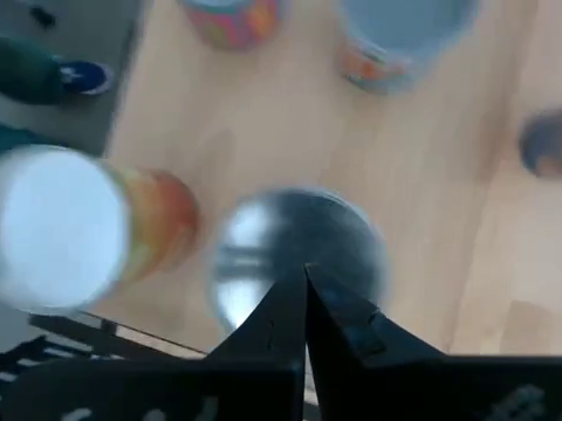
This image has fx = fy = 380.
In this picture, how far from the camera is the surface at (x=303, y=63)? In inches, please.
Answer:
about 9.3 inches
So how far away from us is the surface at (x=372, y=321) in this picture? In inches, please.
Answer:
about 2.8 inches
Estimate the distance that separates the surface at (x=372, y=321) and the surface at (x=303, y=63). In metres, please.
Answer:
about 0.200 metres
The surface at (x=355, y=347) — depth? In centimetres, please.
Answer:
about 6.3 centimetres
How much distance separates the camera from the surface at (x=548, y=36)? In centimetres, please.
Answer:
about 36.7 centimetres
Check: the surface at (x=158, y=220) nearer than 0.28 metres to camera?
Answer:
yep
